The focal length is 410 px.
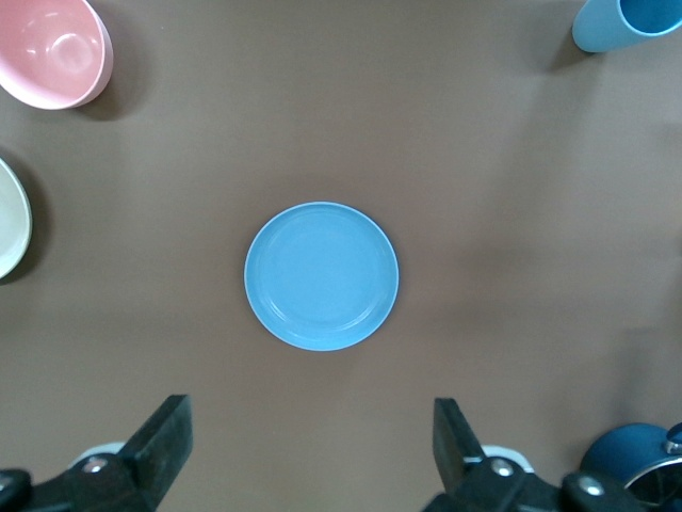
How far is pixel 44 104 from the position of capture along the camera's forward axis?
1.561 feet

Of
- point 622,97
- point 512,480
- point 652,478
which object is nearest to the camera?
point 512,480

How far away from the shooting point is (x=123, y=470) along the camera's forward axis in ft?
0.35

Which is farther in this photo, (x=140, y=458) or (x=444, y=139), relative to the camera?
(x=444, y=139)

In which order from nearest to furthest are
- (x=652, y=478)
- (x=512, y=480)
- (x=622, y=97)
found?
(x=512, y=480)
(x=622, y=97)
(x=652, y=478)

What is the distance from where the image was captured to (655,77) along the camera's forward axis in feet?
1.63

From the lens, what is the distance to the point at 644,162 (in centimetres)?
51.9

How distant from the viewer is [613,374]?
0.58 m

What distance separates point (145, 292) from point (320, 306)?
0.24 m

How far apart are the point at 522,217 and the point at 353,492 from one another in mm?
473

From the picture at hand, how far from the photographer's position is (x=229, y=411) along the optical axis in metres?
0.60

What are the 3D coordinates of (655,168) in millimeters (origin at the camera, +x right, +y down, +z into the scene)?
(397, -114, 520)

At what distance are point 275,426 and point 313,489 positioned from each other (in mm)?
121

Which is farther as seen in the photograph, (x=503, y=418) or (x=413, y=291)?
(x=503, y=418)

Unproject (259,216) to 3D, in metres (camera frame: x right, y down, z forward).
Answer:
(-0.110, -0.054, 0.539)

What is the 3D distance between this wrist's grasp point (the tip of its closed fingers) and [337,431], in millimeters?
480

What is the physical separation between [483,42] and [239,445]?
63.9 cm

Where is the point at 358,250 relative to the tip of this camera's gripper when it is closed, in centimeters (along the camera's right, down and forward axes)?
(3.0, -7.0, 37.6)

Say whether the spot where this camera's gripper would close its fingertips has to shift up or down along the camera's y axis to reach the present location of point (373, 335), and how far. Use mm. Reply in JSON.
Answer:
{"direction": "down", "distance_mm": 48}

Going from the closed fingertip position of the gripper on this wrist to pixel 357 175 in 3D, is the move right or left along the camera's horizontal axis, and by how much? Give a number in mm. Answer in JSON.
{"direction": "right", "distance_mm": 28}

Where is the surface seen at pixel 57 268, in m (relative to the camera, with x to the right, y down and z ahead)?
(-0.391, 0.014, 0.557)

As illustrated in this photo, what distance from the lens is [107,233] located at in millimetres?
546

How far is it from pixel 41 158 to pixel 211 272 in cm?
26.1

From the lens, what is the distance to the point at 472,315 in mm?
563

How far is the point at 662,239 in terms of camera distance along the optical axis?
53.8 centimetres

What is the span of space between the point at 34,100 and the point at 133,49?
0.418 feet

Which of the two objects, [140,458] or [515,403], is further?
[515,403]
